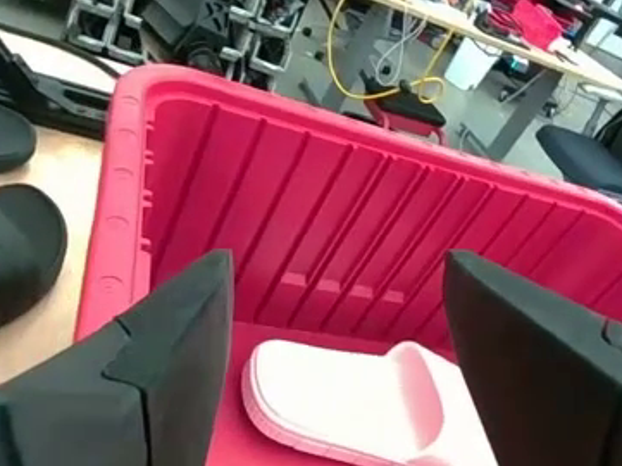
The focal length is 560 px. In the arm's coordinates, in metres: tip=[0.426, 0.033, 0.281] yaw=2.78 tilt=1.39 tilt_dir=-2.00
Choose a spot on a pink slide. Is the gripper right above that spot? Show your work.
Pink slide: pixel (367, 411)
Where the gripper would land: below the image
Error right in the image ≈ 0.160 m
Error up in the image ≈ 0.179 m
Image right, in the arm's axes = (cos(yaw), sin(yaw)) = (cos(2.78), sin(2.78)) = (-0.935, 0.354)
Image up, in the arm's axes = (-sin(yaw), cos(yaw)) = (-0.354, -0.935)
Move = error right × image right + error up × image up = 0.160 × (-0.935, 0.354) + 0.179 × (-0.354, -0.935) = (-0.213, -0.111) m
New position = tip + move = (0.426, 0.033) + (-0.213, -0.111) = (0.213, -0.078) m
Length of the move = √((-0.213)² + (-0.111)²) = 0.240 m
Lined up (within 0.02 m)? 0.240 ≥ 0.02, so no
